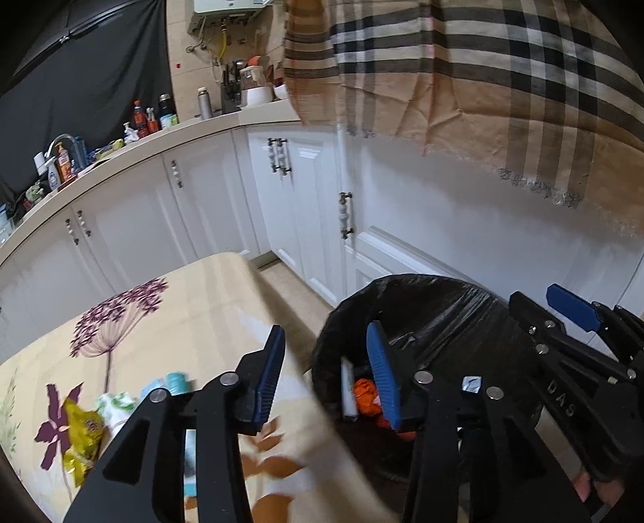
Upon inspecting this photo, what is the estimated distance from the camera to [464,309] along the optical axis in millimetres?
302

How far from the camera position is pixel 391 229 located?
0.480 metres

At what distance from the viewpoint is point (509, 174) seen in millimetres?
201

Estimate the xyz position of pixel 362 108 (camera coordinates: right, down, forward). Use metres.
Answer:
(0.057, -0.249, 0.317)

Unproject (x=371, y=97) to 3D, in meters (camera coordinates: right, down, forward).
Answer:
(0.068, -0.253, 0.292)

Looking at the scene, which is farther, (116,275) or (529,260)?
(116,275)

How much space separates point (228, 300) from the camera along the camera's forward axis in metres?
0.216

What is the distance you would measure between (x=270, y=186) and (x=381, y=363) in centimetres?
89.8

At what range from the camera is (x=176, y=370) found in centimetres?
15.9

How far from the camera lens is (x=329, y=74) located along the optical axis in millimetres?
340

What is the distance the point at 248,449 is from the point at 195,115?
154.9 cm

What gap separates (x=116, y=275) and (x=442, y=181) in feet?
3.838

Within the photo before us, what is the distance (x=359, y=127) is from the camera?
343 millimetres

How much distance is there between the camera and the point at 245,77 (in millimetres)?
873

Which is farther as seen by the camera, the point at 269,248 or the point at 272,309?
the point at 269,248

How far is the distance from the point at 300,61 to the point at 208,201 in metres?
0.745

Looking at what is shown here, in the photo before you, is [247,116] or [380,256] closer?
[380,256]

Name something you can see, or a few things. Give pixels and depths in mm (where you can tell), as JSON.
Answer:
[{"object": "teal tube", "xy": [175, 380], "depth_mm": 138}, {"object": "plaid cloth", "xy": [483, 81]}, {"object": "yellow wrapper", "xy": [83, 437]}, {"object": "trash bin", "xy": [435, 298], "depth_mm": 326}, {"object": "table", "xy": [209, 306], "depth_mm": 212}, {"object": "white tube", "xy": [348, 388], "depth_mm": 267}]
